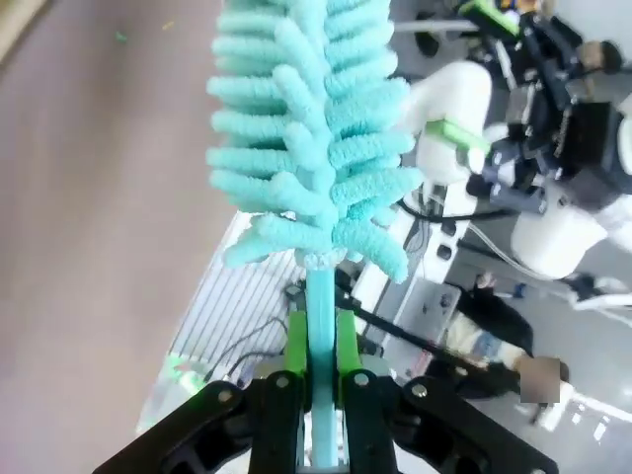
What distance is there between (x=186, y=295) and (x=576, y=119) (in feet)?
1.911

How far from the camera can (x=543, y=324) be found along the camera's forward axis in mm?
2130

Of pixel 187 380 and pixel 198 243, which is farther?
pixel 187 380

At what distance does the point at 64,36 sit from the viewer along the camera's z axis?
31.5cm

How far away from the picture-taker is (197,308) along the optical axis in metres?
0.772

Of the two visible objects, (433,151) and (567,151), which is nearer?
(567,151)

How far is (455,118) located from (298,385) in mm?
628

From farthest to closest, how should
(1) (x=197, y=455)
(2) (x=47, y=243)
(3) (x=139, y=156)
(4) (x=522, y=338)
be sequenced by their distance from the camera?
(4) (x=522, y=338) → (3) (x=139, y=156) → (2) (x=47, y=243) → (1) (x=197, y=455)

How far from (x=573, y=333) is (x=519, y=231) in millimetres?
2324

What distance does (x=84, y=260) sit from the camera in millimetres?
432

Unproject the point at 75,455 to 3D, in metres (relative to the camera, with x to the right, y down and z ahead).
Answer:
(-0.447, 0.397, 0.471)

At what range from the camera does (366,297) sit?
105.4cm

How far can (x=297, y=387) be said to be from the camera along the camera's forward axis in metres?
0.102

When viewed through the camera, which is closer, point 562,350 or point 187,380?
point 187,380

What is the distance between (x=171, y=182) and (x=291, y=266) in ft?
1.619

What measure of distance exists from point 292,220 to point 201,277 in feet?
1.711

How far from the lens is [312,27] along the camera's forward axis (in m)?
0.096

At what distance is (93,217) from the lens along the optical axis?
1.402ft

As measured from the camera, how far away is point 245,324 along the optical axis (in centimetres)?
88.3

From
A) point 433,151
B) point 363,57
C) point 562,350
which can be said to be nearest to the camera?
point 363,57

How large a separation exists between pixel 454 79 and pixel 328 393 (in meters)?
0.646

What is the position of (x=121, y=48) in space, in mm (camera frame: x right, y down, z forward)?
(-258, -257, 378)

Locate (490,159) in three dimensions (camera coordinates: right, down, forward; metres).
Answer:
(0.110, -0.053, 0.205)
